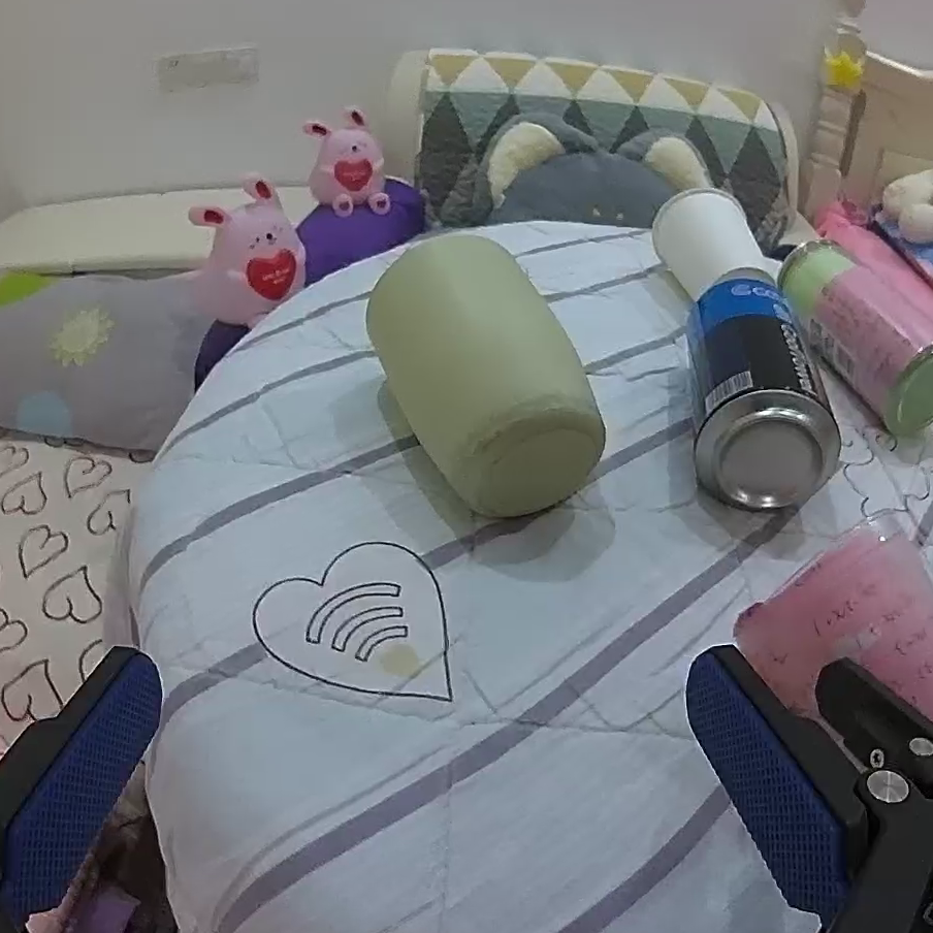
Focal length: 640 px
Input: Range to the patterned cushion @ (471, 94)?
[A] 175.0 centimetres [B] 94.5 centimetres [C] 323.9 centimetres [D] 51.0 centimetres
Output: [B]
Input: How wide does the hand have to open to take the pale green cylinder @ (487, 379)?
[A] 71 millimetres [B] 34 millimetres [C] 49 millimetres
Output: [A]
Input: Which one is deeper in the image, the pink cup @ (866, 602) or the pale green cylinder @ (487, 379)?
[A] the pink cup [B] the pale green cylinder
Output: [B]
